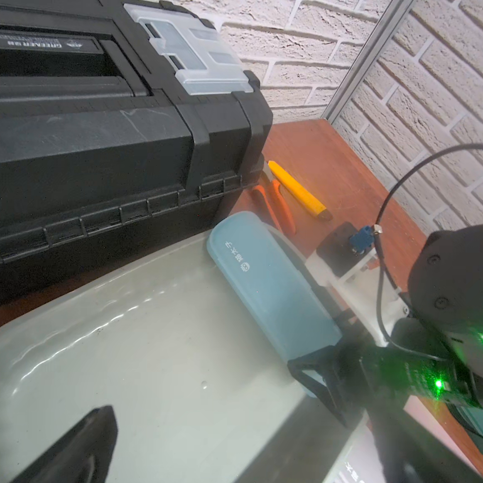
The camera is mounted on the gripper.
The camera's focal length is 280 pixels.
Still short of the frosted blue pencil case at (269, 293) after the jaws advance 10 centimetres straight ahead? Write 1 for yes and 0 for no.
1
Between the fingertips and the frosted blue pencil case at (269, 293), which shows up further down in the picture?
the fingertips
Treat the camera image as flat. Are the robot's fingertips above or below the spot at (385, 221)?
below
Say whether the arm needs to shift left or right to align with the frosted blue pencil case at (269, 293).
right
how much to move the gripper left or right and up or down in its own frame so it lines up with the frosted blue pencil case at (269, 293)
right by 2.4 centimetres / down by 8.4 centimetres
